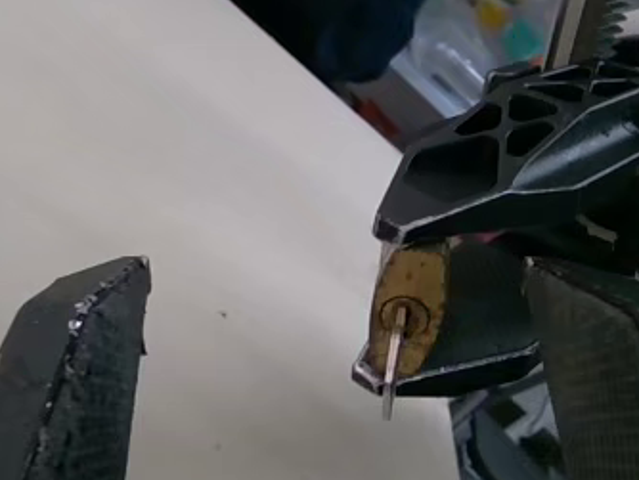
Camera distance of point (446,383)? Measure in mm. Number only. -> 129
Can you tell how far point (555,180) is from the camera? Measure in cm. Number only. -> 11.0
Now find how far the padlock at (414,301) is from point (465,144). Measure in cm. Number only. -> 2.5
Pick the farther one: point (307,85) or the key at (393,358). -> point (307,85)
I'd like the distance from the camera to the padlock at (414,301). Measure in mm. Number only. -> 112
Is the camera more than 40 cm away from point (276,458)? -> no
